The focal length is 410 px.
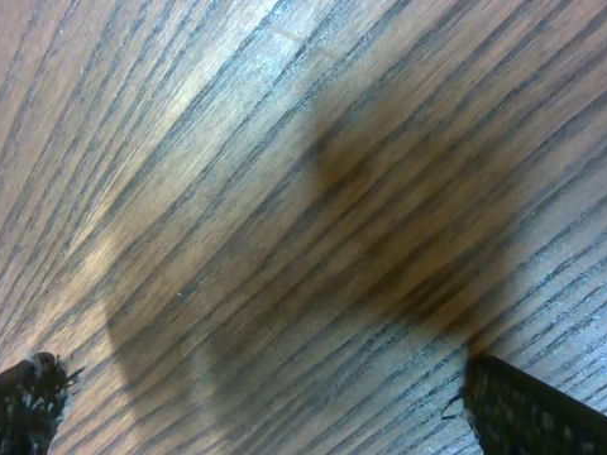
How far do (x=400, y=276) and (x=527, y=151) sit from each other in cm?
3.7

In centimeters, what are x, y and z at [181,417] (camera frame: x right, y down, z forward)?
(-3.6, 5.6, 11.8)

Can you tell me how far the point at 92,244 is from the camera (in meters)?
0.107

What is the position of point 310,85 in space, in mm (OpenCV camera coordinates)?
(1, -30, 88)

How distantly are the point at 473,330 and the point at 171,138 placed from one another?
0.084 metres

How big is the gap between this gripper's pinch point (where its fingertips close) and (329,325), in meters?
0.019

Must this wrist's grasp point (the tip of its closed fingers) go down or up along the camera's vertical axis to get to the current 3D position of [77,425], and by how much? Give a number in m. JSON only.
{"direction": "down", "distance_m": 0.029}

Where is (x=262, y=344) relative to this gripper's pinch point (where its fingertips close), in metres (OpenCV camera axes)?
(-0.004, -0.004, 0.012)

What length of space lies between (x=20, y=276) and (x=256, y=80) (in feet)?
0.292

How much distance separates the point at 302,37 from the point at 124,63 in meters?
0.042

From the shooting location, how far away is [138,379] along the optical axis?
0.383 feet

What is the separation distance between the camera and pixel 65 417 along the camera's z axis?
0.126 metres

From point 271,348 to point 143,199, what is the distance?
0.051 metres

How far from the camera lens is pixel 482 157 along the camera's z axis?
0.087m

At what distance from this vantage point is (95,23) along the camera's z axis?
0.297 feet

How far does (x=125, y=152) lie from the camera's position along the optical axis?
0.098m

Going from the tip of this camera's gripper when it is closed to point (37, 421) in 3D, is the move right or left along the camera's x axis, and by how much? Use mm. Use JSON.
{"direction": "left", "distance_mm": 48}

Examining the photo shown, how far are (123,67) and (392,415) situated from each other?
4.27 inches

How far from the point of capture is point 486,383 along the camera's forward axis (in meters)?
0.092

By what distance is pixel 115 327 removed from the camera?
4.44 inches

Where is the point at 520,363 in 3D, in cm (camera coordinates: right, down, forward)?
(5.0, 3.2, 9.9)

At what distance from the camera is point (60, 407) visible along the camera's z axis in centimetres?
9.0
